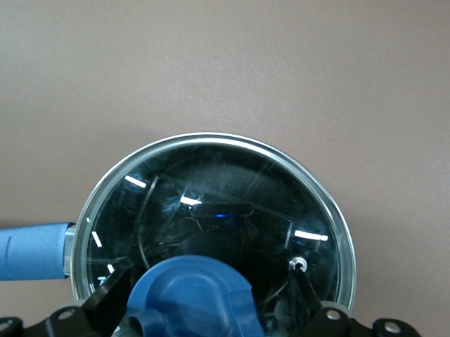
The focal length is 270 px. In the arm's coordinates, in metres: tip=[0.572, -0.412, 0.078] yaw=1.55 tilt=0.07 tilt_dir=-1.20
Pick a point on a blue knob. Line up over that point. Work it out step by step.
Blue knob: pixel (194, 295)
Where the gripper would land: (210, 274)
Offset right in the picture ≈ -0.002 m
Offset up in the picture ≈ 0.010 m (measured in the arm's xy plane; from this camera angle, the point appears below the landing spot)
Picture right, in the arm's axes = (cos(yaw), sin(yaw)) = (cos(1.55), sin(1.55)) = (0.021, 1.000)
Picture up, in the arm's axes = (-sin(yaw), cos(yaw)) = (-1.000, 0.021)
Move = offset right × picture right + offset up × picture up = -0.002 × (0.021, 1.000) + 0.010 × (-1.000, 0.021) = (-0.010, -0.002) m
Target = tip + move = (0.572, -0.412) + (-0.010, -0.002) = (0.562, -0.414) m
Length of the move = √((-0.010)² + (-0.002)²) = 0.010 m
Already lined up (within 0.02 m)? 0.010 < 0.02, so yes
